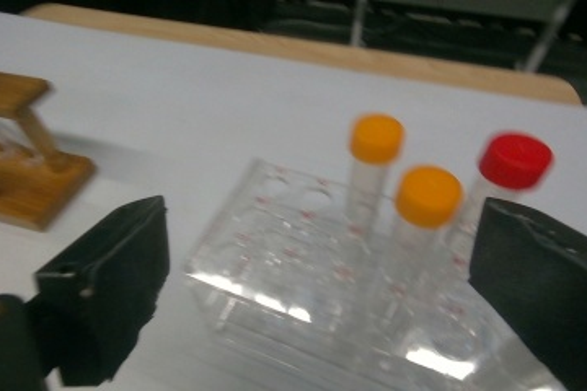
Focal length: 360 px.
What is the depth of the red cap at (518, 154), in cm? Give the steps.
Real size ≈ 2.0 cm
Edges: (502, 187), (528, 136)
Size in pixels = √((528 - 502)² + (187 - 136)²) = 57 px
Distance = focal length × real size / size in pixels = 360 × 2.0 / 57 = 12.6 cm
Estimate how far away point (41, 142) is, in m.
0.254
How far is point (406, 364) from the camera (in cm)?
13.2
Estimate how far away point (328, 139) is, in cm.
32.3
